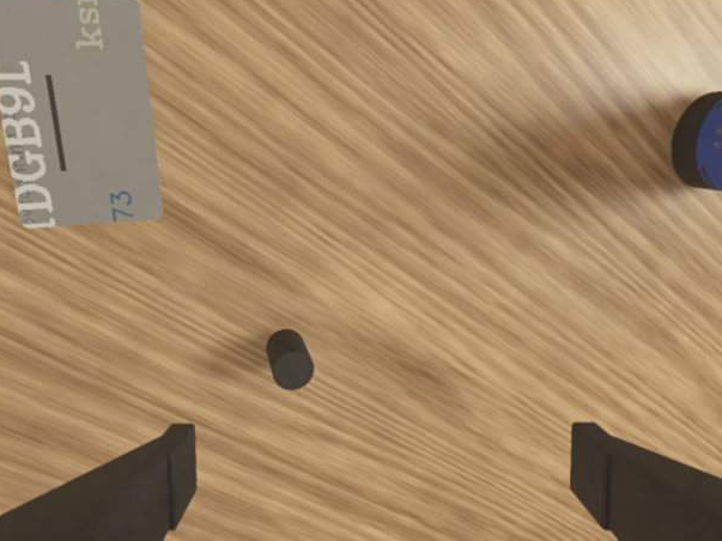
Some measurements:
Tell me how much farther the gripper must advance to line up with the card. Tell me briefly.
Roughly 0.066 metres ahead of the tips.
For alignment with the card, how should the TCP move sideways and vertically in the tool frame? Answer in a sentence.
You'd go 0.115 metres to the left and 0.107 metres up.
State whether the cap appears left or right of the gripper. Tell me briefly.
Should be left.
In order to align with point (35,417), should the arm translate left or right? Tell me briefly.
Left!
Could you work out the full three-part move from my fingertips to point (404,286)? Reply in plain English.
Should be 0.019 metres to the right, 0.030 metres up and 0.116 metres forward.
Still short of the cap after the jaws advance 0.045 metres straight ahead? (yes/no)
Yes
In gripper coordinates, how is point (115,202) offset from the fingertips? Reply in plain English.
Approximately 0.105 metres to the left, 0.070 metres up and 0.075 metres forward.
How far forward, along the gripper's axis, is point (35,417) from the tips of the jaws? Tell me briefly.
Close to 0.081 metres.
